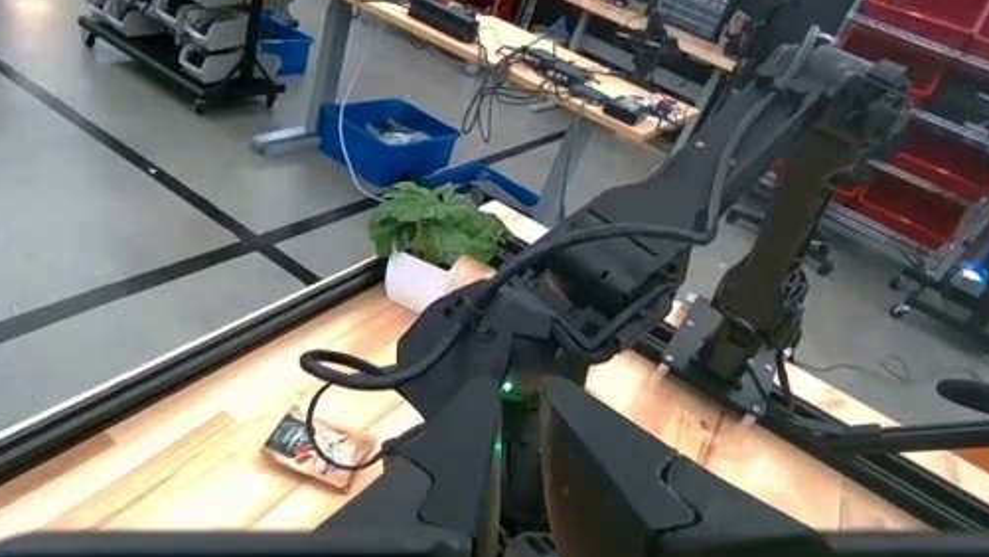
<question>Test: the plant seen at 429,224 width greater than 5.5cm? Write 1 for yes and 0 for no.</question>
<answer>1</answer>
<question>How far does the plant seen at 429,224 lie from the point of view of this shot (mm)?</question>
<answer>636mm</answer>
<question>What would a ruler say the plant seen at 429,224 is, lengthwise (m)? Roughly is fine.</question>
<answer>0.14m</answer>
